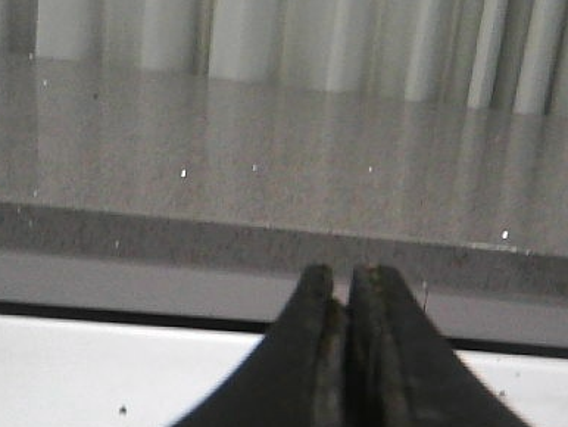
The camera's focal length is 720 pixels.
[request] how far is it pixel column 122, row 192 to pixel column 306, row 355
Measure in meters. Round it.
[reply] 0.57m.
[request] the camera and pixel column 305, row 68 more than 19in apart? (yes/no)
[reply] Yes.
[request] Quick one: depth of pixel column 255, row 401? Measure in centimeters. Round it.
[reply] 8cm.
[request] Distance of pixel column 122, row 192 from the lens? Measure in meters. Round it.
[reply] 0.64m.
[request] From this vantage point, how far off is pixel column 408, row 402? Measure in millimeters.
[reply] 77mm.
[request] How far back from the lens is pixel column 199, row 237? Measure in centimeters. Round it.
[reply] 60cm.
